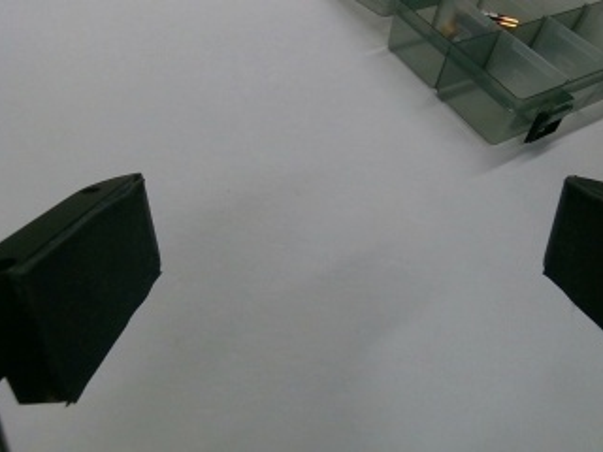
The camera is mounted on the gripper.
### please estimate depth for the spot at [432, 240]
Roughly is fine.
Measured from the camera, the spot at [432, 240] is 227 millimeters away.

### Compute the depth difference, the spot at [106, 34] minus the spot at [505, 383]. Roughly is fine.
Measured from the camera, the spot at [106, 34] sits behind the spot at [505, 383] by 125 millimeters.

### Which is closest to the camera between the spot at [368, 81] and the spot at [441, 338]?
Depth-wise, of the spot at [368, 81] and the spot at [441, 338], the nearer is the spot at [441, 338].

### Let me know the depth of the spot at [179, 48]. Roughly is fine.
The camera is separated from the spot at [179, 48] by 309 millimeters.

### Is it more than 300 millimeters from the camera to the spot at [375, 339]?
Nope

